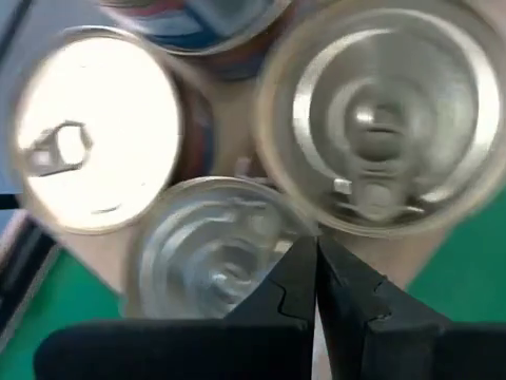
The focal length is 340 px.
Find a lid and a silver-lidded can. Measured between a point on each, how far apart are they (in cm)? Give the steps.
Lid: pixel (96, 138), depth ~ 14.4 cm
Silver-lidded can: pixel (391, 131), depth ~ 11.8 cm
Offset across the image ~ 11.7 cm
Depth offset = 14.4 - 11.8 = 2.6 cm
Total distance = sqrt(offset across the image**2 + depth offset**2) = sqrt(11.7**2 + 2.6**2) = 12.0 cm
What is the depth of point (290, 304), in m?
0.063
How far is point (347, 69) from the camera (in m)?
0.120
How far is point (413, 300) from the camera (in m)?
0.065
